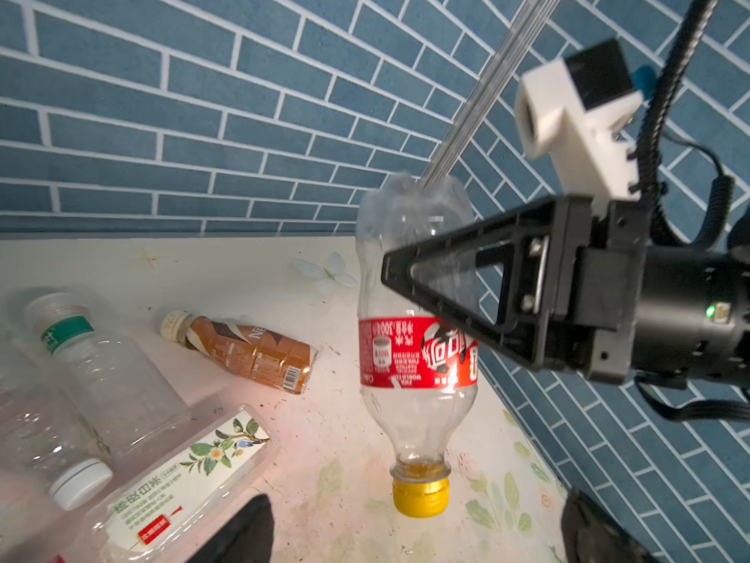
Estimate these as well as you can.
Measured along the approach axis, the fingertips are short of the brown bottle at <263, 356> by 25.5cm.
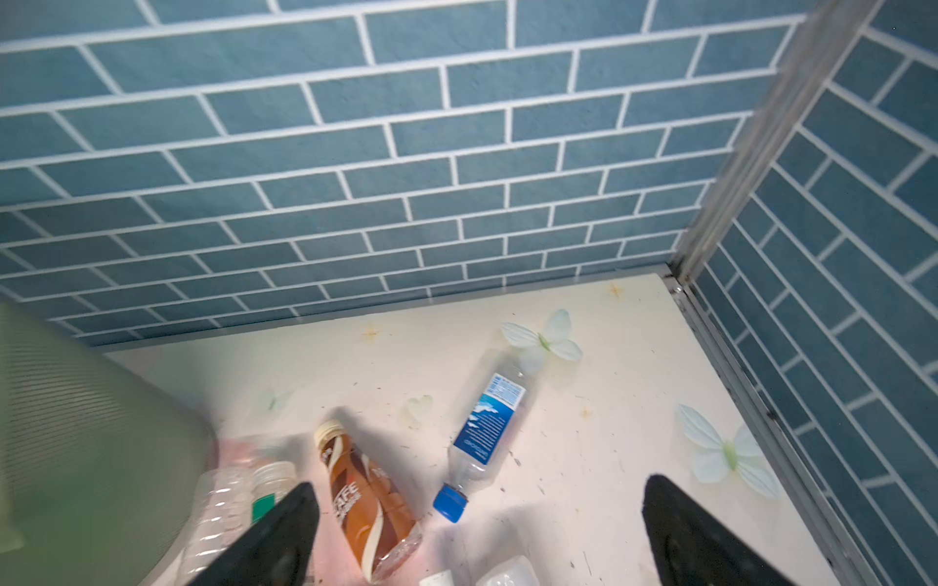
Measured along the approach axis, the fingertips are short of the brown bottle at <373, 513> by 13.4cm.
